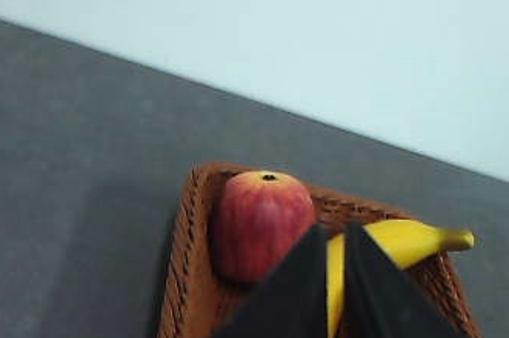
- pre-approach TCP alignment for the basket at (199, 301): left by 8.0 centimetres, then down by 19.2 centimetres
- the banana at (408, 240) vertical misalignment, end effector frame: down by 20.9 centimetres
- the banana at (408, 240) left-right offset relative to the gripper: right by 4.9 centimetres
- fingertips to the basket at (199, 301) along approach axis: 22.7 centimetres
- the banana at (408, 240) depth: 49.0 centimetres
